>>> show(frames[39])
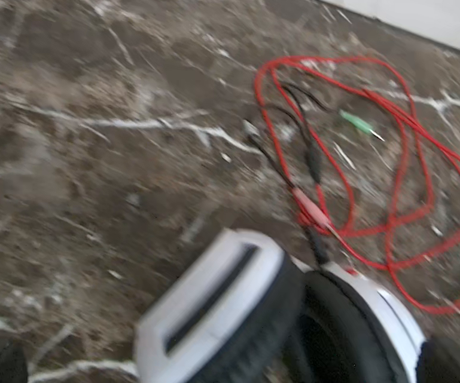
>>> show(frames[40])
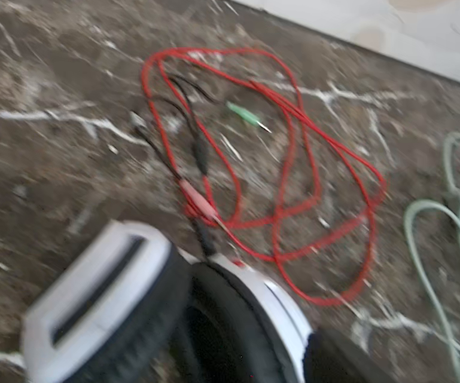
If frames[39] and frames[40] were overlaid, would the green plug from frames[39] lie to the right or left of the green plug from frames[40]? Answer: right
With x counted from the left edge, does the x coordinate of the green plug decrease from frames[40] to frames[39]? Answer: no
